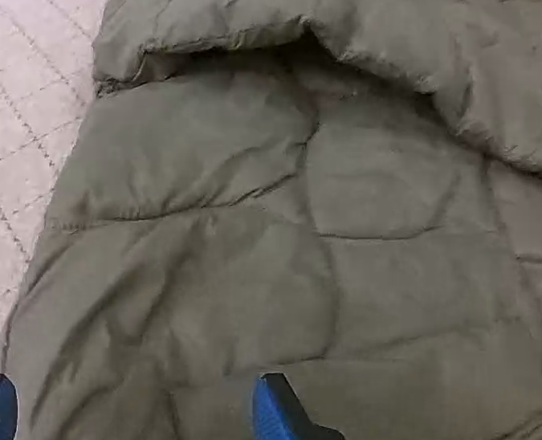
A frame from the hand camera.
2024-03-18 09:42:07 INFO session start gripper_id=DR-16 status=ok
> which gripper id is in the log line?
DR-16
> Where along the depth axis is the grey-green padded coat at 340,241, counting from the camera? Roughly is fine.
around 19 cm
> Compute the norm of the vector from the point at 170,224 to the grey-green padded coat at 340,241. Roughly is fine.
around 6 cm
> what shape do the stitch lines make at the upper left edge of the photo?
diamond-like criss-cross
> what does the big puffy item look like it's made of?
It looks like padded fabric with stitched seams.
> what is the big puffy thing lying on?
It's lying on a pale, quilted-looking surface.
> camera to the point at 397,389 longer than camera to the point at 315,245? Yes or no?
no
